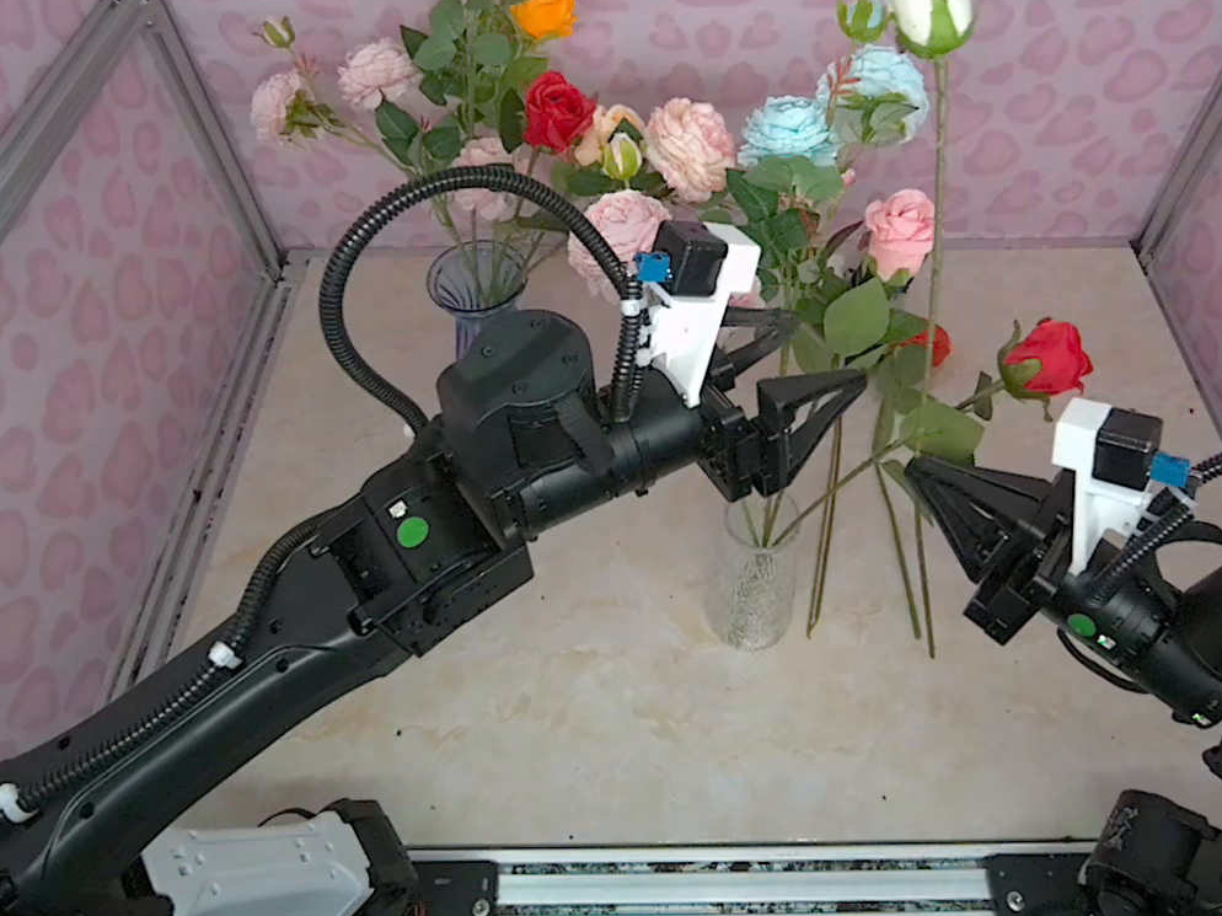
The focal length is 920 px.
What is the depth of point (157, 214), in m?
1.022
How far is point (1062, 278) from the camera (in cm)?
123.2
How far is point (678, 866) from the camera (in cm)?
77.5
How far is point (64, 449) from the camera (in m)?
0.867
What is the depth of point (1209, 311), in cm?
116.3
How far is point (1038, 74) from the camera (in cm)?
107.8
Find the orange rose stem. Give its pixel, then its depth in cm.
(476, 57), 85.7 cm
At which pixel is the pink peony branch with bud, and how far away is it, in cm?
(290, 105), 85.5 cm
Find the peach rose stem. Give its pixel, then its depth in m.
(606, 121), 0.713 m
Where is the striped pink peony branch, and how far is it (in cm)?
(689, 143), 67.9 cm
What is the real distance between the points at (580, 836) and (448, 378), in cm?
55.6
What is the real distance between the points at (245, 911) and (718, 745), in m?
0.417
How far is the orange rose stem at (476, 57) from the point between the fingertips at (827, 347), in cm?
49.0
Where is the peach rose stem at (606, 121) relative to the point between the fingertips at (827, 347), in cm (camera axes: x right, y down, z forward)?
-14.2, -17.2, 16.6
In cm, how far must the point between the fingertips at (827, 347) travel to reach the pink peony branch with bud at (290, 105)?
58.3
